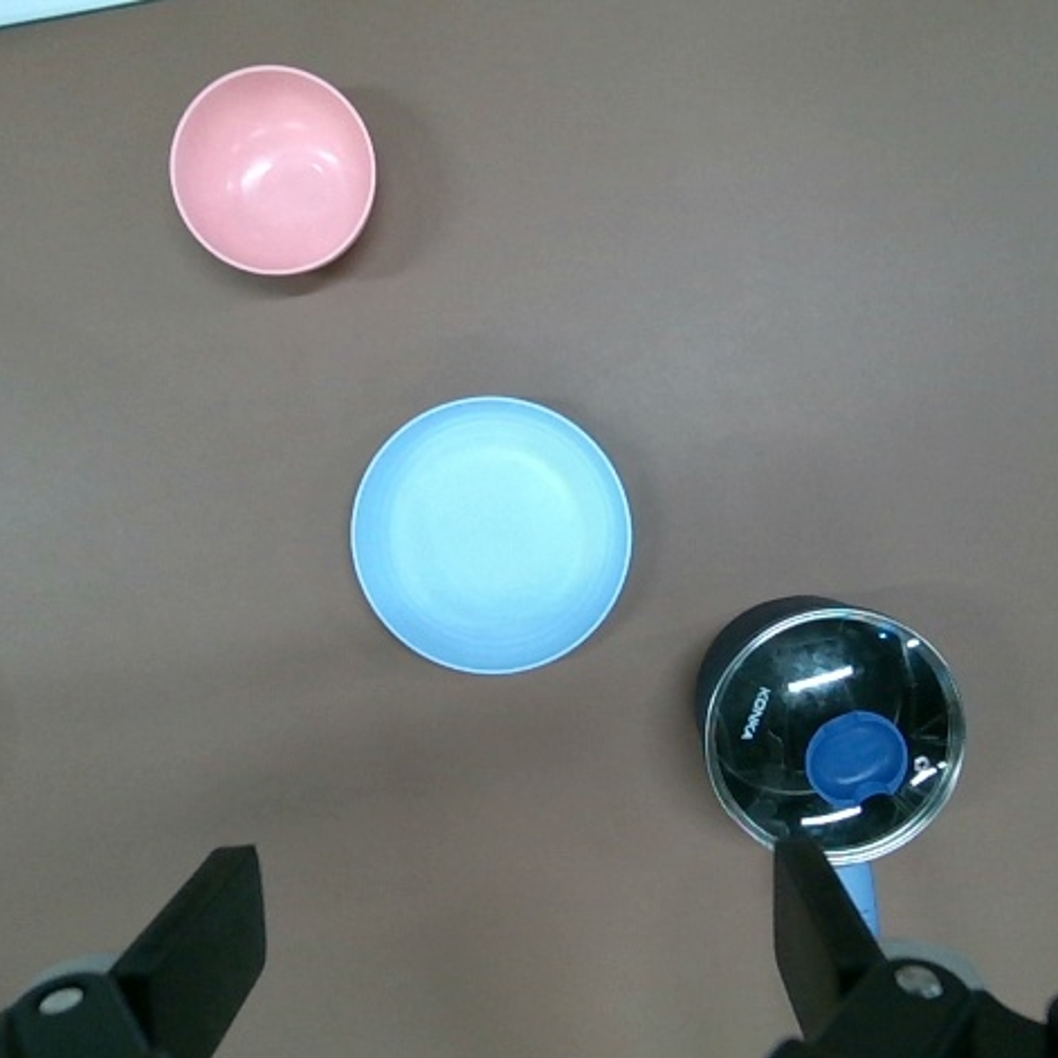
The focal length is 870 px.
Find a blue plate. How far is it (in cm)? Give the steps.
Position in the image: (490, 531)
Opposite edges: (351, 536), (632, 536)
Size in the image = 632 - 351 = 281 px
Physical size: about 20.0 cm
Depth = focal length * physical size / size in the image = 870 * 20.0 / 281 = 61.9 cm
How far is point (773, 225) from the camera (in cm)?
62.5
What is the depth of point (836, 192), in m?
0.623
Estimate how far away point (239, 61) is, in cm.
61.6
